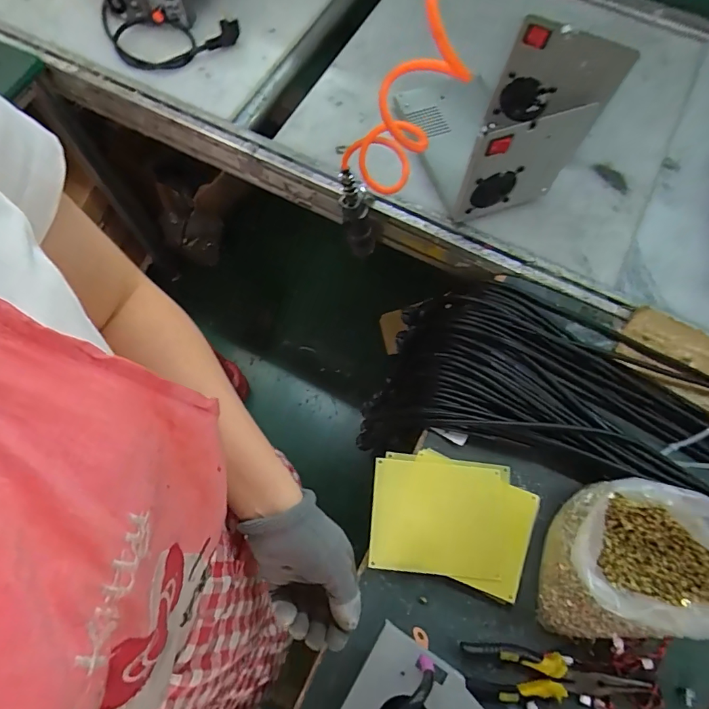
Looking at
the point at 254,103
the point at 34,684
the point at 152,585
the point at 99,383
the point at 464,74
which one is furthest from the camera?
the point at 254,103

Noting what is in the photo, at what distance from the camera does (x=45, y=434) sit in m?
0.168

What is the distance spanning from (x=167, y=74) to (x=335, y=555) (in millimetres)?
861

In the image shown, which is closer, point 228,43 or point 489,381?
point 489,381

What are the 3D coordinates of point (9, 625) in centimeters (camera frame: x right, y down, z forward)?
(-11.1, 8.7, 14.5)

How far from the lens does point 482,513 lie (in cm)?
54.3

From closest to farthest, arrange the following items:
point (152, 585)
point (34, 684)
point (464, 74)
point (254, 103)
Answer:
point (34, 684)
point (152, 585)
point (464, 74)
point (254, 103)

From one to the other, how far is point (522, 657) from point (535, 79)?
0.753 meters

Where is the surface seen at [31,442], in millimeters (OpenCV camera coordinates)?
(-117, 32, 164)

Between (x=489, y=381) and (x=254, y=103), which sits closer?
(x=489, y=381)

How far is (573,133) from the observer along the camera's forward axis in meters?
0.587

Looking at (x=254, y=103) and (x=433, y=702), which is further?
(x=254, y=103)

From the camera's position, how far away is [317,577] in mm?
360

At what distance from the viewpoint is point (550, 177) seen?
2.185ft

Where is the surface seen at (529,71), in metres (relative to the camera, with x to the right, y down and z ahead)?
(0.252, -0.408, 0.651)

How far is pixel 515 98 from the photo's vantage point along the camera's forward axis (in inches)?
26.85

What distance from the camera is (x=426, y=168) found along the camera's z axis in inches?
28.87

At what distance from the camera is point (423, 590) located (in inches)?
20.84

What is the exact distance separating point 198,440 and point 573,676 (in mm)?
498

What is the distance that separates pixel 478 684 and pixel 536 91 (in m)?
0.785

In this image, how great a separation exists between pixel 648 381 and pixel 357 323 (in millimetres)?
943

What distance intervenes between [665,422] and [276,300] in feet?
3.894

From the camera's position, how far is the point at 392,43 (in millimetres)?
795
